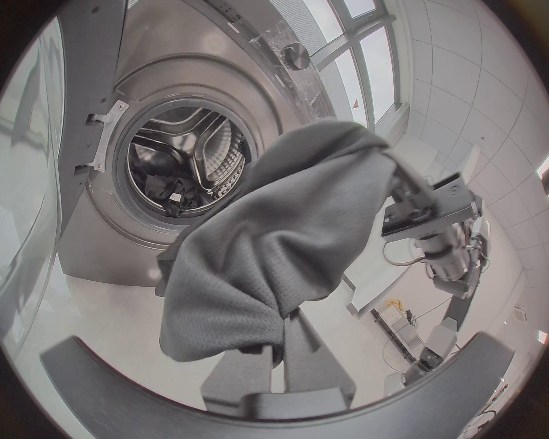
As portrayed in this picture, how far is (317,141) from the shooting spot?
0.323ft

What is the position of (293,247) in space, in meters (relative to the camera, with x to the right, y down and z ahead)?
(0.010, 0.016, 0.079)

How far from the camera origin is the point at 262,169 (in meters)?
0.10

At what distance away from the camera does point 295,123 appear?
31.9cm

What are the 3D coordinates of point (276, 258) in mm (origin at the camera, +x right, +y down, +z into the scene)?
(1, 20, 75)

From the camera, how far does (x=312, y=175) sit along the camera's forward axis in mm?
89

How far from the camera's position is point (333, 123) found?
0.09 meters

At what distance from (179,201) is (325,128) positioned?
17.12 inches

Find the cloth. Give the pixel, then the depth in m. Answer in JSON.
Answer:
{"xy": [287, 240], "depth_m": 0.079}

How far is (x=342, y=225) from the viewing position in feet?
0.26

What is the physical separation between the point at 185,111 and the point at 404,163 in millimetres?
585

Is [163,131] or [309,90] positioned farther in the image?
[163,131]

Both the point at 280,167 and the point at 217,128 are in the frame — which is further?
the point at 217,128

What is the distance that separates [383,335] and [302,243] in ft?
9.48

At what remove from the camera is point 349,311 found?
4.951 ft

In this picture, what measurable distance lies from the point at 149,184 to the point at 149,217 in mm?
142

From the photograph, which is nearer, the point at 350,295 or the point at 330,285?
the point at 330,285

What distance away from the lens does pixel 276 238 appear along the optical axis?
79 millimetres
